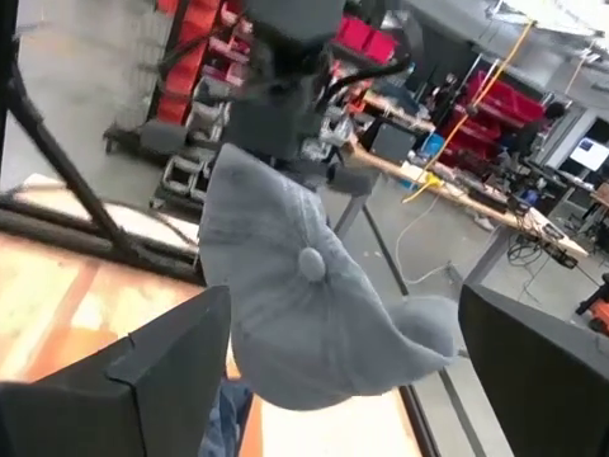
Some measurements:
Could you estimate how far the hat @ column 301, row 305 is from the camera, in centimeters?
Around 20.7 centimeters.

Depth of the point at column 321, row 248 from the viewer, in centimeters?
Around 19.9 centimeters.

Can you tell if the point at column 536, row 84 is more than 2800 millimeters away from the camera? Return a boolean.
True

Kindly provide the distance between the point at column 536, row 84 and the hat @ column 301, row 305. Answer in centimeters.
Around 587.5 centimeters.

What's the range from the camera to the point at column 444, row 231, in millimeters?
Around 4155 millimeters.

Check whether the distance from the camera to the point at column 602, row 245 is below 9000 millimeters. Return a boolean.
True

